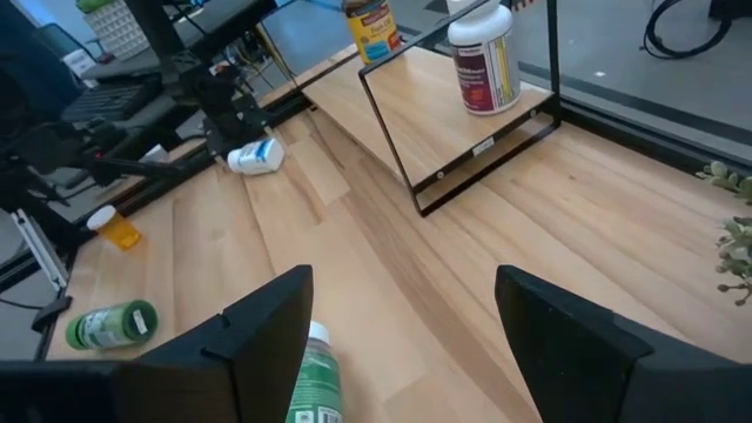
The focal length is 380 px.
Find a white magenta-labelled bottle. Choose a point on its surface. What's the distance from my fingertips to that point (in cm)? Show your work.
Where the fingertips would meet: at (410, 278), depth: about 10.9 cm
White magenta-labelled bottle: at (478, 34), depth: about 37.2 cm
Ahead = object depth - fingertip depth = 37.2 - 10.9 = 26.3 cm
Right of the fingertips: about 9.3 cm
Down from the fingertips: about -19.4 cm
Straight-line distance = sqrt(ahead^2 + right^2 + down^2) = sqrt(26.3^2 + 9.3^2 + (-19.4)^2) = 34.0 cm
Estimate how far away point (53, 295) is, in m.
0.614
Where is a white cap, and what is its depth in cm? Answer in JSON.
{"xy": [102, 216], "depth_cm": 59.8}
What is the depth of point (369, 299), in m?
0.381
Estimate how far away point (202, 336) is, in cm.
6.5
